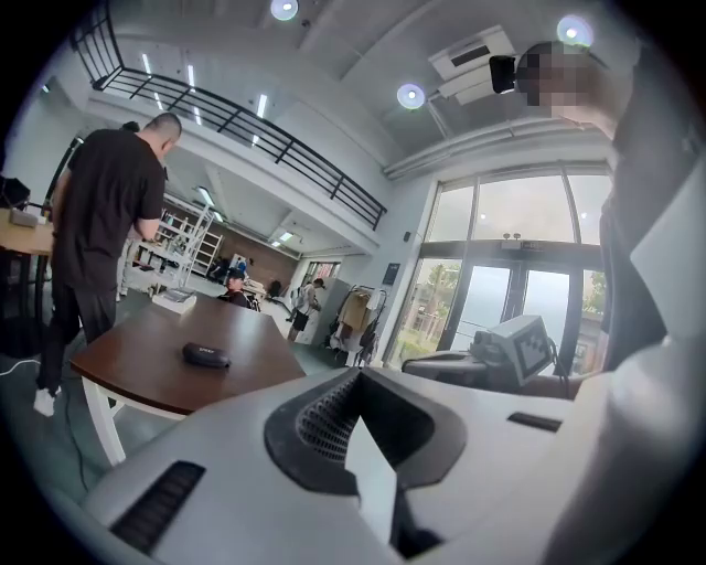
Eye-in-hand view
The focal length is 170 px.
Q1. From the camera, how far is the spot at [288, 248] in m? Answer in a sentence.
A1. The estimated depth of the spot at [288, 248] from the camera is 6.05 metres.

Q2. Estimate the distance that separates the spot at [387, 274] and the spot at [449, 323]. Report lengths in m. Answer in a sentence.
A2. In the real scene, the spot at [387, 274] and the spot at [449, 323] are separated by 1.46 metres, point to point.

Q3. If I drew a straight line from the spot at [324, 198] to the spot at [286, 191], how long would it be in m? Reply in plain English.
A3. Straight-line distance, the spot at [324, 198] to the spot at [286, 191]: 0.69 metres.

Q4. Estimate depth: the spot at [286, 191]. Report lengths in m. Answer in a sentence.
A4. The image puts the spot at [286, 191] at a depth of 2.48 metres.

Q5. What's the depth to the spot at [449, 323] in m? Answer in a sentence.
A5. The depth of the spot at [449, 323] is 2.20 metres.

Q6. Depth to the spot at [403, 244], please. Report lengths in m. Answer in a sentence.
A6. The distance from the camera to the spot at [403, 244] comes out to 3.15 metres.

